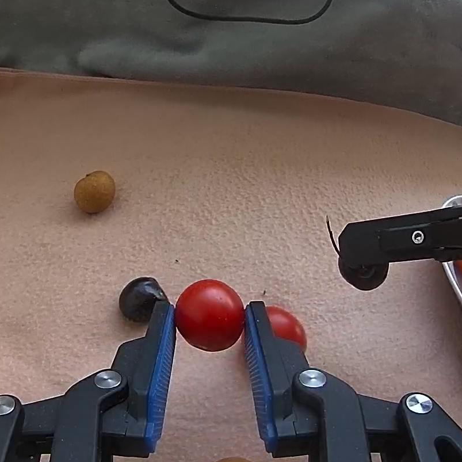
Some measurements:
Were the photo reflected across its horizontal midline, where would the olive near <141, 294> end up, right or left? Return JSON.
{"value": "left"}
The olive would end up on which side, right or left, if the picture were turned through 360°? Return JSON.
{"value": "left"}
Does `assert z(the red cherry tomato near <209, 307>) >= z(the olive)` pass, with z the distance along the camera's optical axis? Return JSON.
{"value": "no"}
